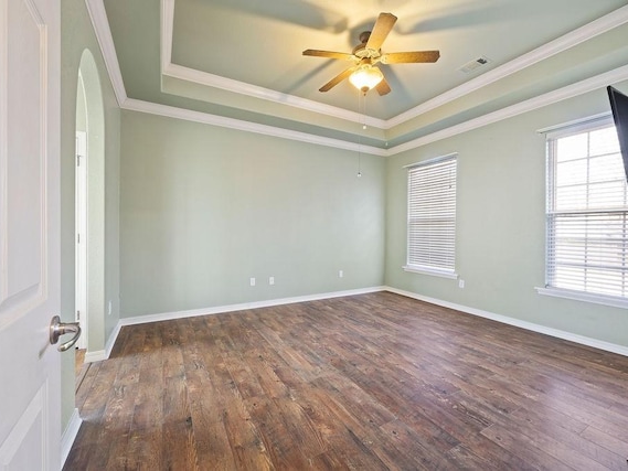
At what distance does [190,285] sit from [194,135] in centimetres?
199

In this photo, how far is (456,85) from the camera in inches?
142

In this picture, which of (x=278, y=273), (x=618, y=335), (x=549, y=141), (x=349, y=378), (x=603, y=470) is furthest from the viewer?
(x=278, y=273)

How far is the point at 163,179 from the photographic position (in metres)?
3.54

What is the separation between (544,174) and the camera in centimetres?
329

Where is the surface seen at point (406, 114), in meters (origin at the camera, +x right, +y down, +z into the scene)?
(1.42, -1.87, 4.37)

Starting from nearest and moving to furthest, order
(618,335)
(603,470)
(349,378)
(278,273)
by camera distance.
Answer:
(603,470) → (349,378) → (618,335) → (278,273)

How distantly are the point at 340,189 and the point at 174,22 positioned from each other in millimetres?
3167

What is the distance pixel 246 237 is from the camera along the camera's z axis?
4.09 metres

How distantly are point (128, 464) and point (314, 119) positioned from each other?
4053 mm

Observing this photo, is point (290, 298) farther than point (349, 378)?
Yes

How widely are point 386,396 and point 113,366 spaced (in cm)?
225

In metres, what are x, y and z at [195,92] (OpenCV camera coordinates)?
(-1.40, -1.70, 3.32)

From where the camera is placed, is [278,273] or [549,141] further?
[278,273]

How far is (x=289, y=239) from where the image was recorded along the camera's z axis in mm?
4452

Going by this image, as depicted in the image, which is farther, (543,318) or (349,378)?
(543,318)

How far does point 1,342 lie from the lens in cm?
48

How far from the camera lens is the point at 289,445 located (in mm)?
1569

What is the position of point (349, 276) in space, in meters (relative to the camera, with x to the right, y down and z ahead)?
(0.62, 0.73, 5.06)

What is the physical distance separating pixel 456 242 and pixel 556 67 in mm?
2273

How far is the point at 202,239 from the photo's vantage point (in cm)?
380

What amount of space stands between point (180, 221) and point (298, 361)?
2353 mm

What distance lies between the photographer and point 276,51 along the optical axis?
2907mm
